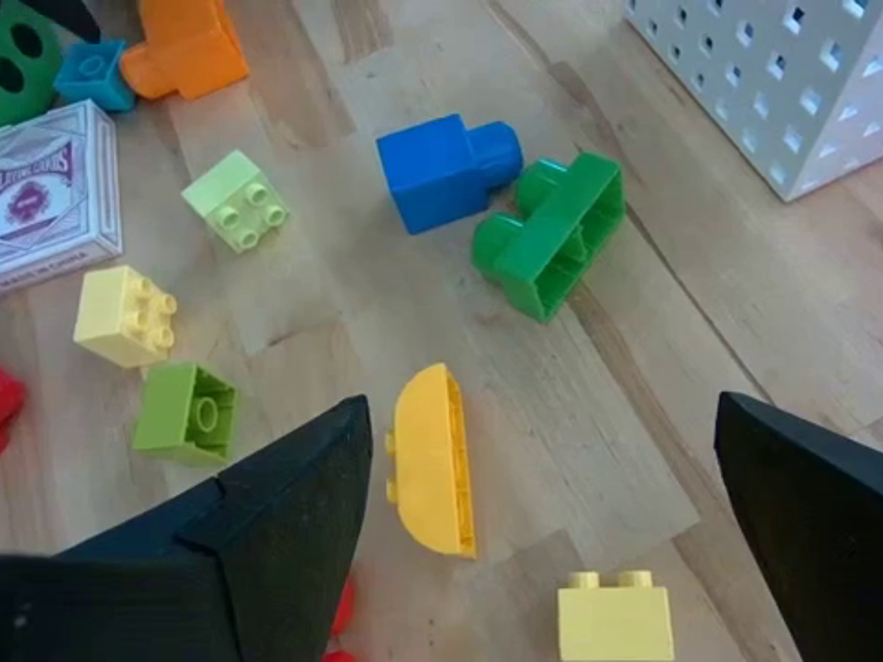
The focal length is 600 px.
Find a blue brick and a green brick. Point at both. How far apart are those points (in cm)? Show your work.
Blue brick: pixel (440, 170), depth ≈ 24.8 cm
Green brick: pixel (550, 230), depth ≈ 22.8 cm
Gap across the image ≈ 5.2 cm
Depth gap = 24.8 - 22.8 = 2.0 cm
Distance = √(gap across the image² + depth gap²) = √(5.2² + 2.0²) = 5.6 cm
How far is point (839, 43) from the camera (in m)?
0.188
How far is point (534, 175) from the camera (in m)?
0.248
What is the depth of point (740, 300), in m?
0.242
